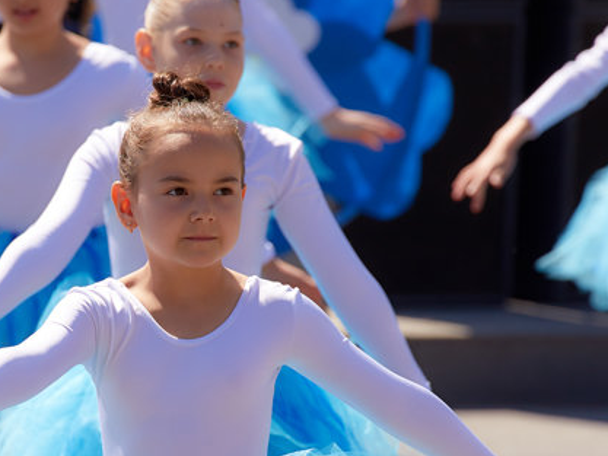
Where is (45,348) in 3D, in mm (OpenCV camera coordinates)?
(-437, 205, 6716)

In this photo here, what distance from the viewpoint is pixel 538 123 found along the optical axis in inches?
431

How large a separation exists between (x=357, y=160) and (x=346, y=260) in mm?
6258

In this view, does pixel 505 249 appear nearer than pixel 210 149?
No

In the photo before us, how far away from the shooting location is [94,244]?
30.2ft

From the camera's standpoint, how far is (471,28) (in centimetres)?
1728

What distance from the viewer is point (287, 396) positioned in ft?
26.3

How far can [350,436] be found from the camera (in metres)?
8.10

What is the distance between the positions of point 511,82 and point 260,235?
9.22 meters

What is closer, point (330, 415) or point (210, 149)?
point (210, 149)

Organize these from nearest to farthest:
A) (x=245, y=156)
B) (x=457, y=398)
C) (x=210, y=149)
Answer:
(x=210, y=149)
(x=245, y=156)
(x=457, y=398)

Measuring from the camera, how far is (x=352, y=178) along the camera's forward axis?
14.4m

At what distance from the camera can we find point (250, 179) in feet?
26.7

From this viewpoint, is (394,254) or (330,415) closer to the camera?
(330,415)

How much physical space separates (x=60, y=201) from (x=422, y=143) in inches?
254

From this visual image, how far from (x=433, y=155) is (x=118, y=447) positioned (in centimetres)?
1031

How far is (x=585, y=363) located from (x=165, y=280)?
988cm

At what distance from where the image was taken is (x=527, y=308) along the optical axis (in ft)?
59.0

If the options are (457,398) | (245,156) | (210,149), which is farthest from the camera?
(457,398)

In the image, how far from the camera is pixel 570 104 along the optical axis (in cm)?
1116

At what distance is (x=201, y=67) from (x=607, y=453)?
6.99 metres

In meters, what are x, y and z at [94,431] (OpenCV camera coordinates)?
(-0.41, 0.40, 7.80)

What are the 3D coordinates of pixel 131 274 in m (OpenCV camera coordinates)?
(-0.31, 0.09, 7.26)
